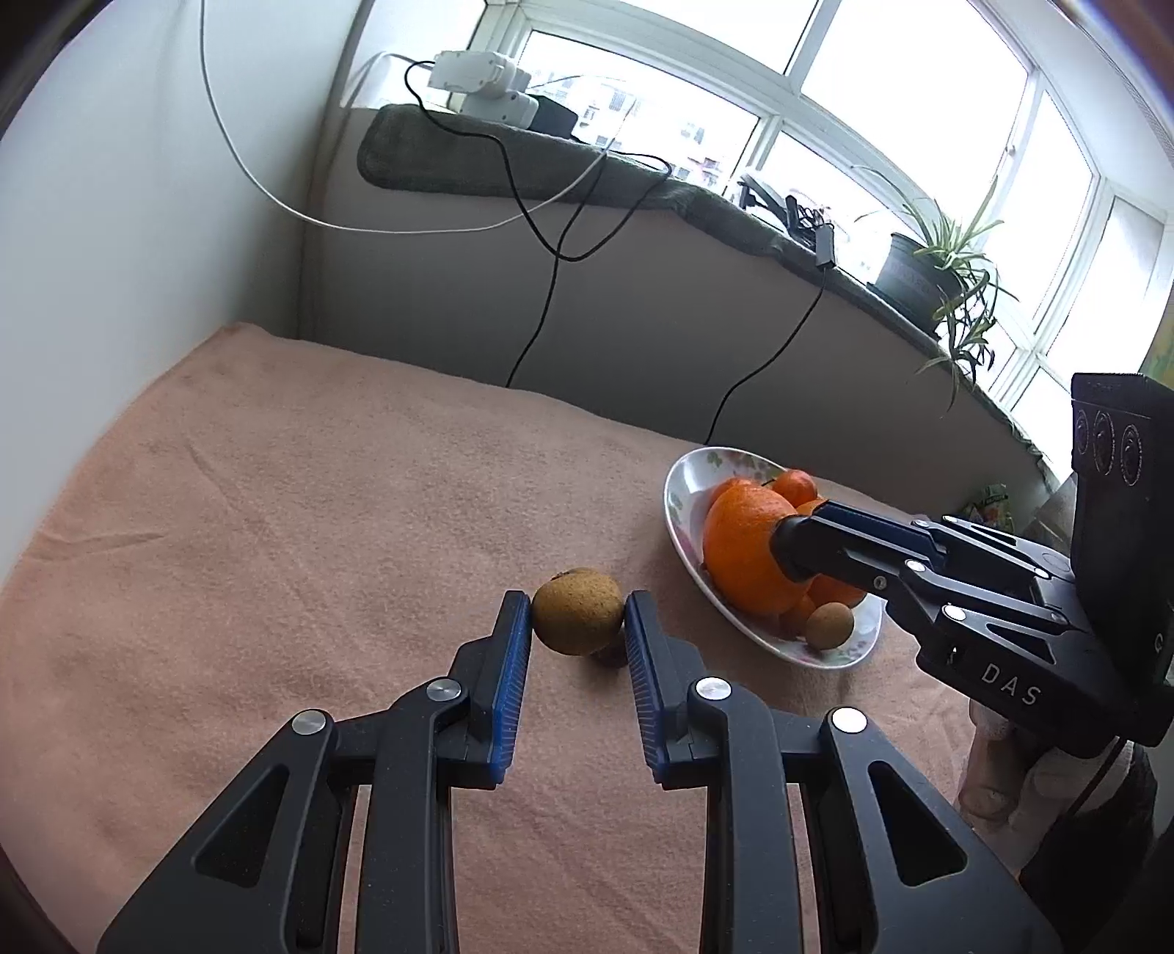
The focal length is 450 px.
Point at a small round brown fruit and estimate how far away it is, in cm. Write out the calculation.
Pixel: (577, 610)
Endpoints: (532, 612), (622, 612)
Span in the image = 622 - 532 = 90 px
Physical span ≈ 2.3 cm
Distance from the camera = focal length × physical span / span in the image = 450 × 2.3 / 90 = 11.5 cm
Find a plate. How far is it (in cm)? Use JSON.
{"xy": [703, 468], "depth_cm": 30.5}
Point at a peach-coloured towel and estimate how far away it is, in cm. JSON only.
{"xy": [295, 525], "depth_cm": 19.3}
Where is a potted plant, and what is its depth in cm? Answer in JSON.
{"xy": [923, 269], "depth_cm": 44.1}
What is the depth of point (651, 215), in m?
0.367
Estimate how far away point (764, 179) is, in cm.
60.5
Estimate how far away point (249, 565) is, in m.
0.167
